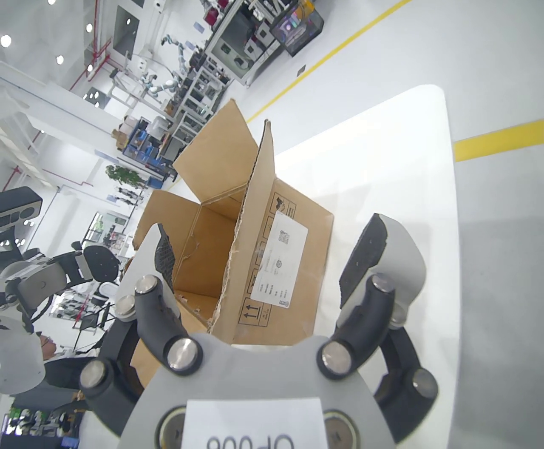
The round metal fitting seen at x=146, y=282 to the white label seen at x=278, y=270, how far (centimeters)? Roughly 23.4 centimeters.
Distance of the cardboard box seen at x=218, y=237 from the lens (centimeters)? Its depth is about 59.6 centimeters.
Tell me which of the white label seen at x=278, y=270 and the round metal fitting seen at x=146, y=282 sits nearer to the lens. The round metal fitting is closer to the camera.
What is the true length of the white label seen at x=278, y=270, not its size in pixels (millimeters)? Best guess, 126 millimeters.
